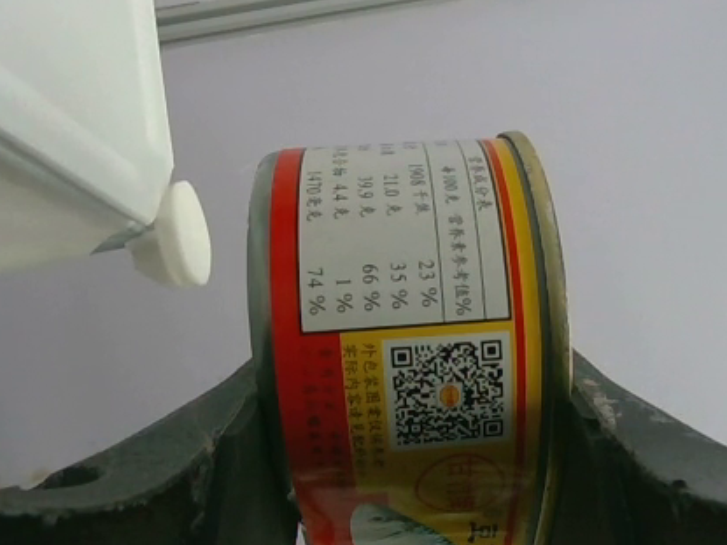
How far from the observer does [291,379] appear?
9.5cm

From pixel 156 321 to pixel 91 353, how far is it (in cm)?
6.7

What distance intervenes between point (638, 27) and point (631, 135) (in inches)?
4.87

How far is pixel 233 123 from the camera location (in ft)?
2.348

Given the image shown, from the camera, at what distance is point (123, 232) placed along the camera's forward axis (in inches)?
8.28

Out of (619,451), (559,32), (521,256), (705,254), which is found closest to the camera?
(619,451)

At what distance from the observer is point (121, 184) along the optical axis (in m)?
0.193

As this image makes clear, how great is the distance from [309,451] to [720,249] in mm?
680

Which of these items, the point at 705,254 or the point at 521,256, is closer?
the point at 521,256

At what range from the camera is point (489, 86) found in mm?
701

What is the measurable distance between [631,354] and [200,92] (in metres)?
0.512

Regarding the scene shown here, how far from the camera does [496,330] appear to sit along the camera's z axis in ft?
0.307

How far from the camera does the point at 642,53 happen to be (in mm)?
694

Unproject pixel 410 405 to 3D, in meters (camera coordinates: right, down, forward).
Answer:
(0.007, 0.018, 0.095)

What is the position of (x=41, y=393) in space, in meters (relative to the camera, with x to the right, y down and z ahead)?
(-0.302, 0.114, 0.676)

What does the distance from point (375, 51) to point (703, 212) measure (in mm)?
378

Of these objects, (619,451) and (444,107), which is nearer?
(619,451)

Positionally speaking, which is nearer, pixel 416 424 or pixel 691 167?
pixel 416 424

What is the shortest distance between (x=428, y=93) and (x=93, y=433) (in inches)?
18.37

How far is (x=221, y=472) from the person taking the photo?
0.263ft

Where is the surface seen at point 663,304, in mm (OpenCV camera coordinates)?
(296, 31, 652)

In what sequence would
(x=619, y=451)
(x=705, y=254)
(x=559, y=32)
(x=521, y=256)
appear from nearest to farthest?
(x=619, y=451)
(x=521, y=256)
(x=705, y=254)
(x=559, y=32)

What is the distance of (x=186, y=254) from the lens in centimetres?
22.5
